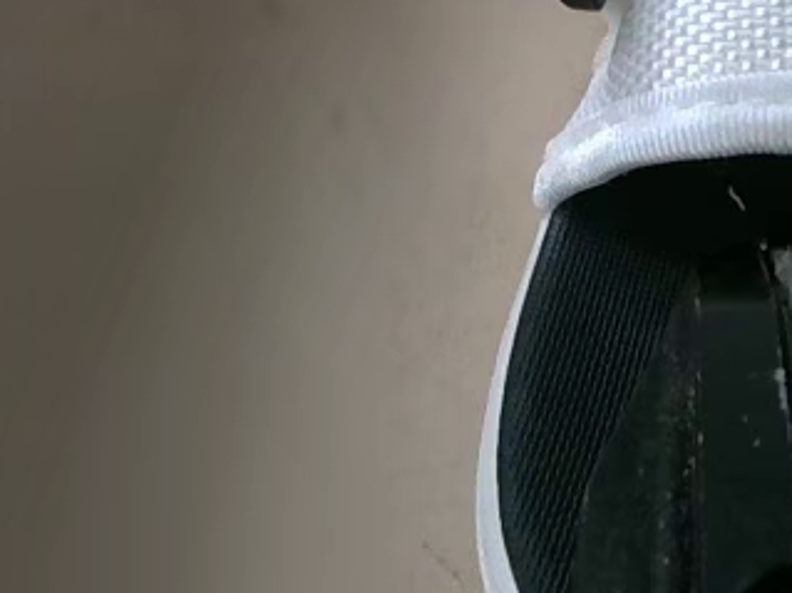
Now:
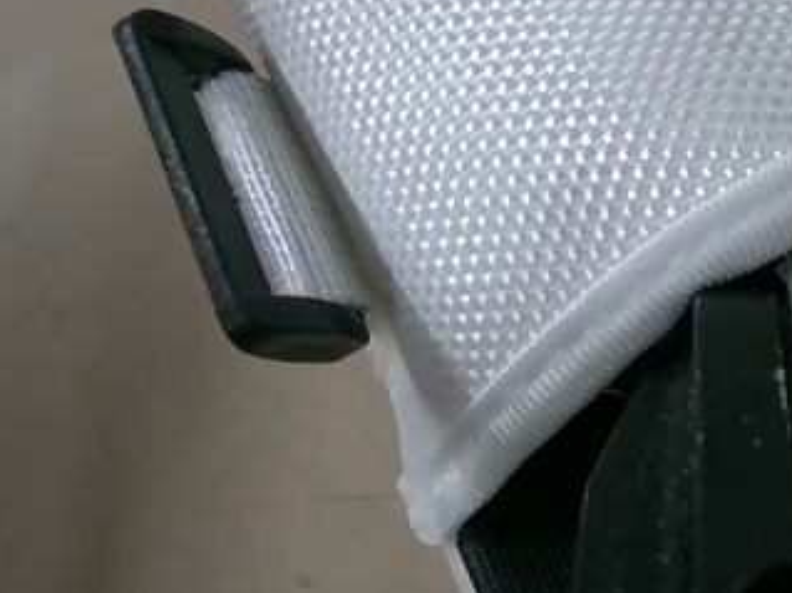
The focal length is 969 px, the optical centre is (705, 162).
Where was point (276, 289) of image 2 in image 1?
moved
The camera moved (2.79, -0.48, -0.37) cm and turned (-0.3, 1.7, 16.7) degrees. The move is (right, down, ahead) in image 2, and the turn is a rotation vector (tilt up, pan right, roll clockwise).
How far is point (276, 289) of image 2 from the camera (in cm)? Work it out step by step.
In image 1: it moved, so can't triangulate
Estimated depth ~ 7.8 cm
